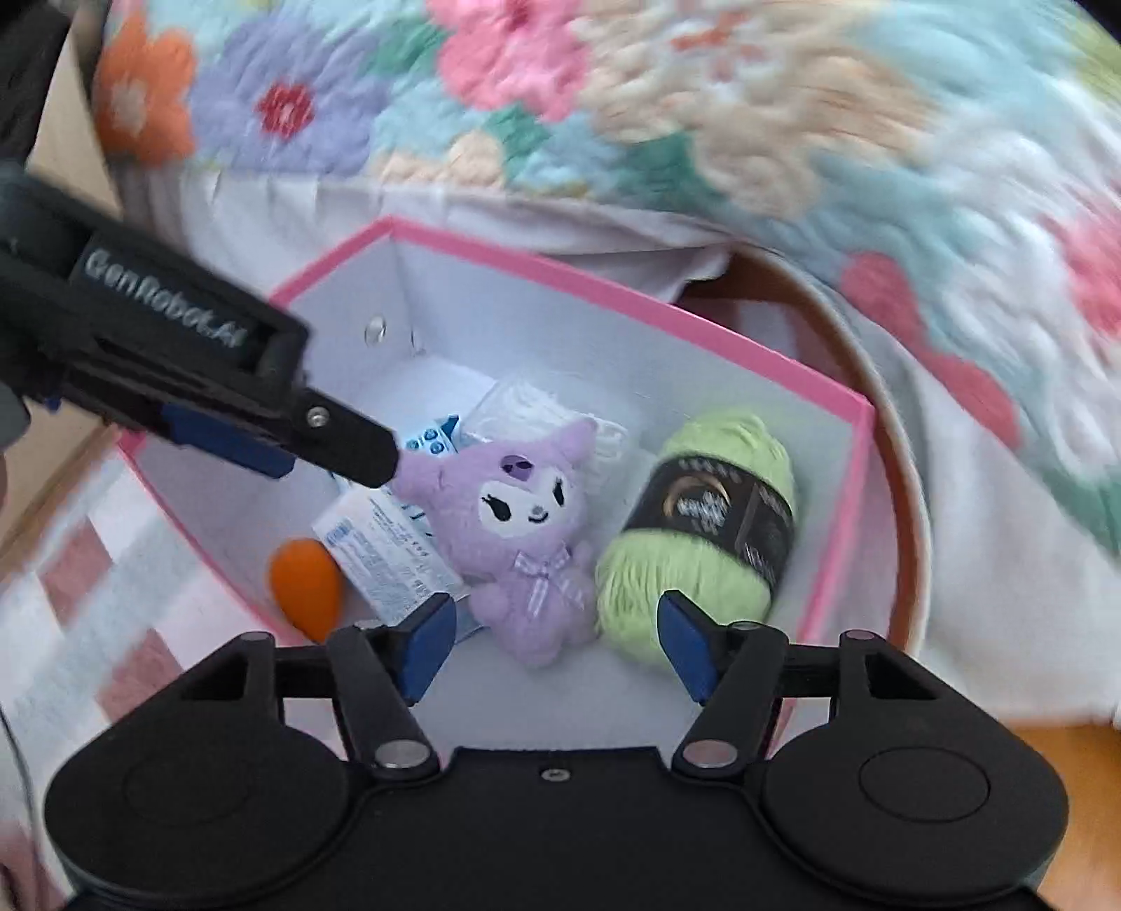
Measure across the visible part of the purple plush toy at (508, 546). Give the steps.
True span ≈ 10.2 cm
Edge pixels: (490, 442), (529, 665)
Span in the image = √((529 − 490)² + (665 − 442)²) = 226 px
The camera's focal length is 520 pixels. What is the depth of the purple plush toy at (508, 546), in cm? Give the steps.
Distance from the camera = focal length × true span / span in the image = 520 × 10.2 / 226 = 23.5 cm
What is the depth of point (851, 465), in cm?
18.9
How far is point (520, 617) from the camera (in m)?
0.219
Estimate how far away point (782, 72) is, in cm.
12.9
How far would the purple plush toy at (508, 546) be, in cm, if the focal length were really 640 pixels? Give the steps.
Distance from the camera = focal length × true span / span in the image = 640 × 10.2 / 226 = 28.9 cm
